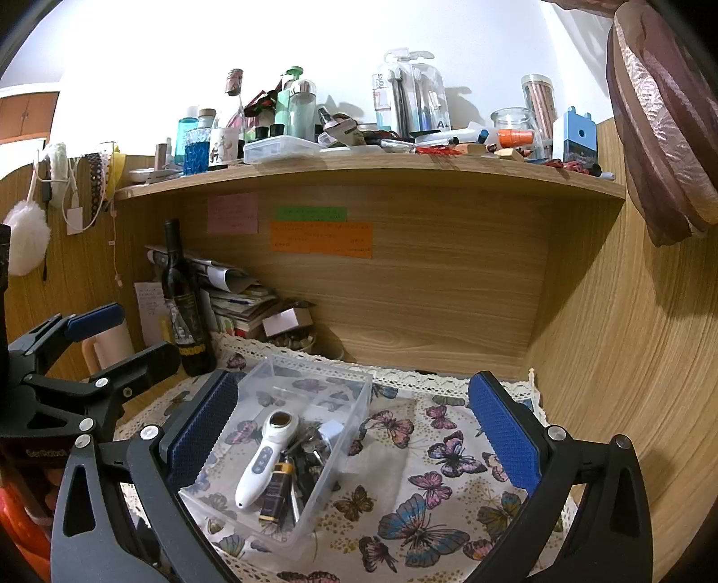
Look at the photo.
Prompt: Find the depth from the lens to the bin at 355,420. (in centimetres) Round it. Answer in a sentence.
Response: The camera sees the bin at 355,420 at a depth of 32 cm.

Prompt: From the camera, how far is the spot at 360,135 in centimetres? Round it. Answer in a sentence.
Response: The range from the camera to the spot at 360,135 is 24 cm.

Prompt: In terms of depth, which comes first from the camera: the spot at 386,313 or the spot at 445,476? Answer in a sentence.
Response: Between the spot at 445,476 and the spot at 386,313, the nearer to the camera turns out to be the spot at 445,476.

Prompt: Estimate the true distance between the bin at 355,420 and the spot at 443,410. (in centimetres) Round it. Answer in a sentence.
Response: From the bin at 355,420 to the spot at 443,410 it is 16 cm.

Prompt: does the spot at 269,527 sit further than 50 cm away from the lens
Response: No.

